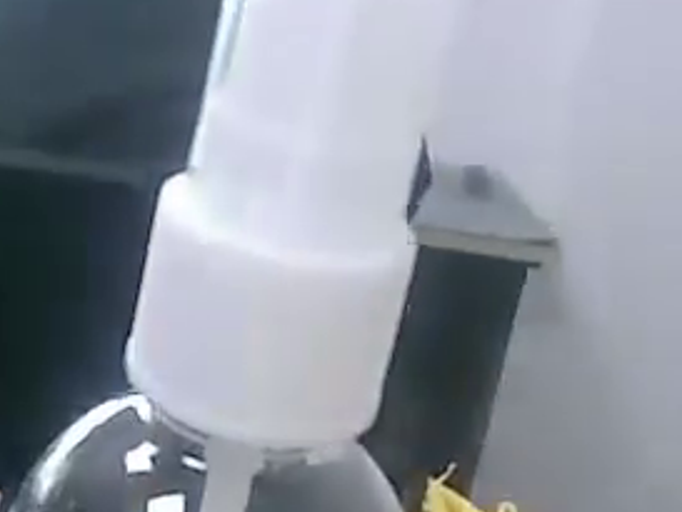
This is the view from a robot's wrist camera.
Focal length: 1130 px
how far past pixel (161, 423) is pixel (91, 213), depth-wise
Roughly 66.1 cm
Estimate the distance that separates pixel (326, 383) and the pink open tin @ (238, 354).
Not in view
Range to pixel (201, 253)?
Roughly 10.3 cm
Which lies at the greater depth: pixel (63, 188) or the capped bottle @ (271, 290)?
Pixel (63, 188)
